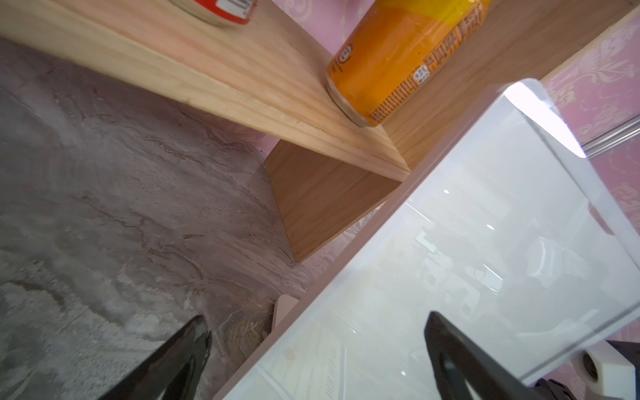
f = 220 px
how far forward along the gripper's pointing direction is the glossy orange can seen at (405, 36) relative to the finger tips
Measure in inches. Approx. 4.3 in.
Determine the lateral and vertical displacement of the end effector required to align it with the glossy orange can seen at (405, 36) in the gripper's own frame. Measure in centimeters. Right: 5.7 cm; up: 10.9 cm.
